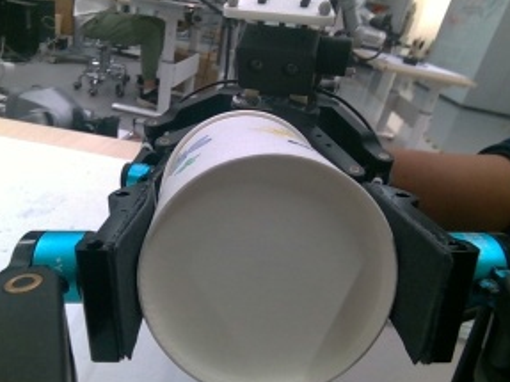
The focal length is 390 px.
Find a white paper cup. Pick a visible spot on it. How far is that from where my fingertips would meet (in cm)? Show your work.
Where the fingertips would meet: pixel (259, 228), depth ≈ 11.2 cm
White paper cup: pixel (267, 265), depth ≈ 8.3 cm
Ahead = object depth - fingertip depth = 8.3 - 11.2 = -2.9 cm
Right of the fingertips ≈ -0.1 cm
Down from the fingertips ≈ 0.6 cm
Straight-line distance = sqrt(ahead^2 + right^2 + down^2) = sqrt((-2.9)^2 + (-0.1)^2 + 0.6^2) = 3.0 cm
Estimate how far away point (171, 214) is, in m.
0.080
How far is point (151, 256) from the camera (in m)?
0.082
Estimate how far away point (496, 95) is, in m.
4.473
